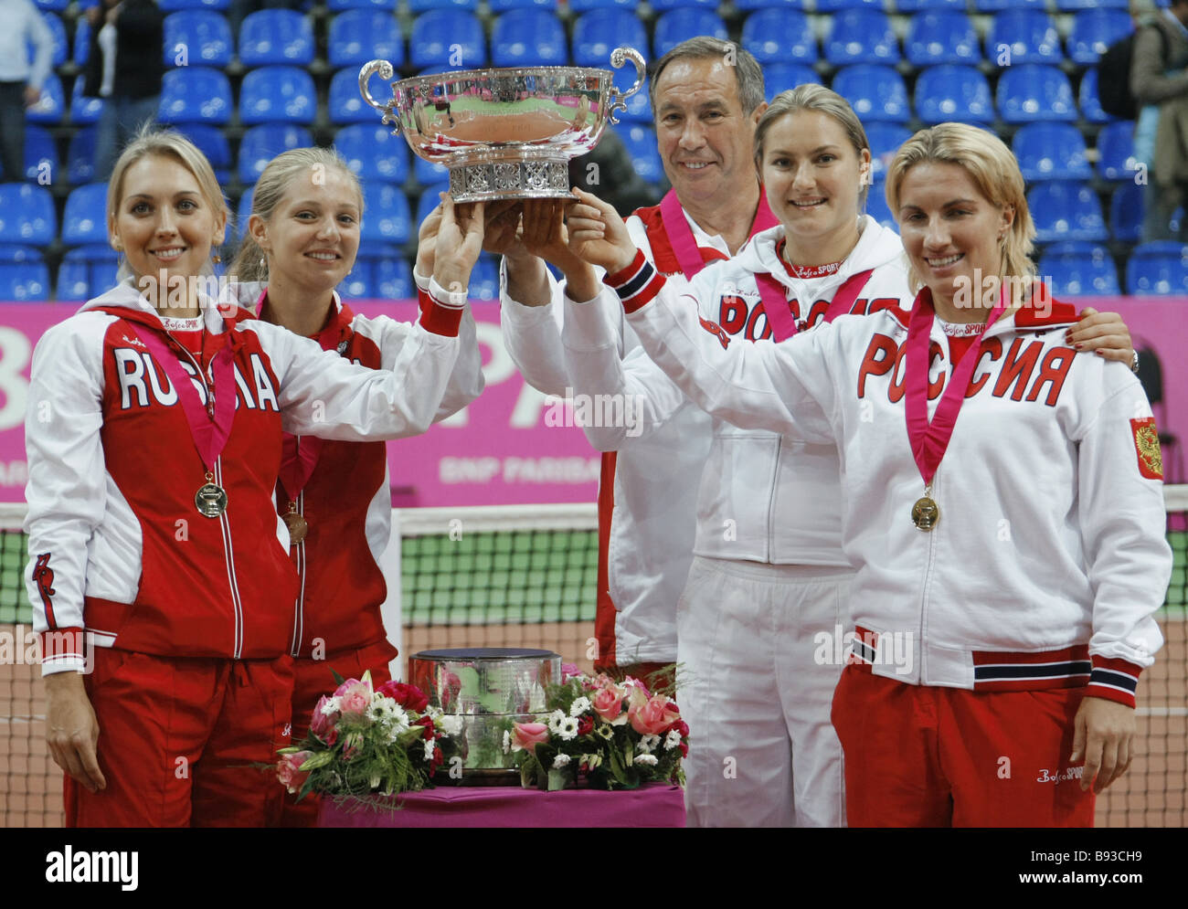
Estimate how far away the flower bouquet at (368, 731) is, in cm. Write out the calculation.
Endpoints: (276, 766), (462, 759)
True span ≈ 37.2 cm
Span in pixels = √((462 − 276)² + (766 − 759)²) = 186 px
Focal length ≈ 1390 px
Distance = focal length × true span / span in pixels = 1390 × 37.2 / 186 = 278.0 cm
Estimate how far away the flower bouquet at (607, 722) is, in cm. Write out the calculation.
Endpoints: (503, 739), (687, 738)
True span ≈ 37.9 cm
Span in pixels = √((687 − 503)² + (739 − 738)²) = 184 px
Distance = focal length × true span / span in pixels = 1390 × 37.9 / 184 = 286.3 cm
